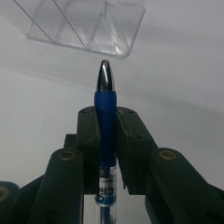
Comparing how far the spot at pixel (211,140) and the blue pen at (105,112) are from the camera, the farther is the spot at pixel (211,140).
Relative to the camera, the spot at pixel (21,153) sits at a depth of 20 centimetres.
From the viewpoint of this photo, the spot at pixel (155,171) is 7 centimetres away.
